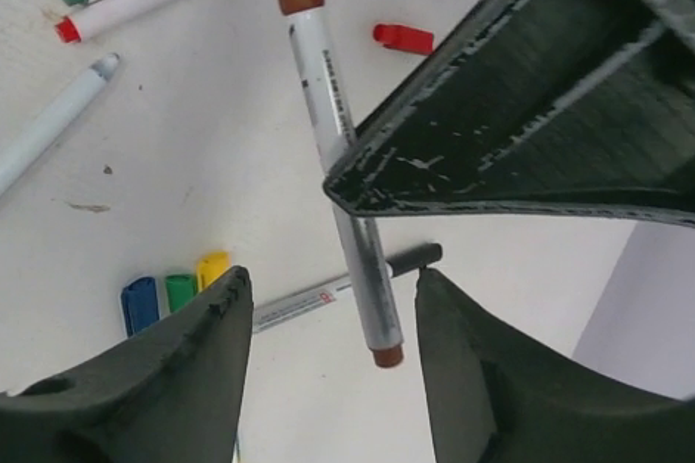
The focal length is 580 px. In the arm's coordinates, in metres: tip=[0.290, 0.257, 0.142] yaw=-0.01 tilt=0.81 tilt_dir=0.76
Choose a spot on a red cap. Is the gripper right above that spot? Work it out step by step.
Red cap: pixel (407, 39)
Where the gripper would land: (158, 173)
Error right in the image ≈ 0.128 m
Error up in the image ≈ 0.051 m
Image right, in the arm's axes = (cos(yaw), sin(yaw)) = (cos(-0.01), sin(-0.01)) = (1.000, -0.010)
Image up, in the arm's axes = (-sin(yaw), cos(yaw)) = (0.010, 1.000)
Move = error right × image right + error up × image up = 0.128 × (1.000, -0.010) + 0.051 × (0.010, 1.000) = (0.129, 0.050) m
Target = tip + move = (0.290, 0.257) + (0.129, 0.050) = (0.419, 0.307) m
Length of the move = √(0.129² + 0.050²) = 0.138 m
Lined up (within 0.02 m)? 0.138 ≥ 0.02, so no
